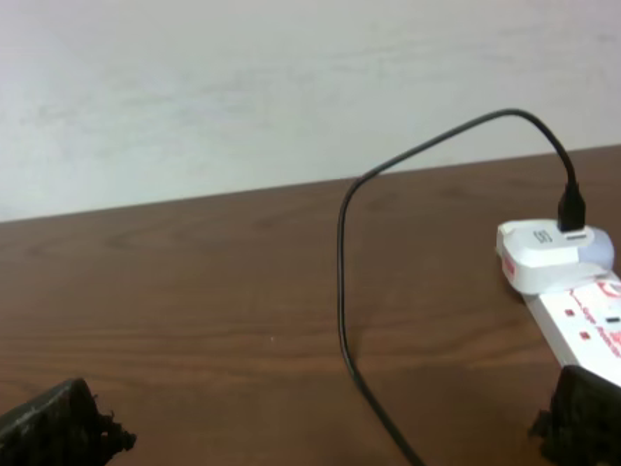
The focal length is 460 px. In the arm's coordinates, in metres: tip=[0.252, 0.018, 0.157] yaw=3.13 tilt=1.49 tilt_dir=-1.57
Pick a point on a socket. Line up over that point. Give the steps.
Socket: at (620, 333)
Going straight down, the gripper lands: below the image
Offset right in the image: about 0.171 m
Offset up in the image: about 0.160 m
Image right, in the arm's axes = (cos(yaw), sin(yaw)) = (cos(3.13), sin(3.13)) = (-1.000, 0.012)
Image up, in the arm's axes = (-sin(yaw), cos(yaw)) = (-0.012, -1.000)
Move = offset right * image right + offset up * image up = 0.171 * (-1.000, 0.012) + 0.160 * (-0.012, -1.000) = (-0.173, -0.158) m
New position = tip + move = (0.252, 0.018) + (-0.173, -0.158) = (0.079, -0.140) m
Length of the move = sqrt((-0.173)^2 + (-0.158)^2) = 0.234 m
Lined up already (within 0.02 m)? 0.234 >= 0.02, so no
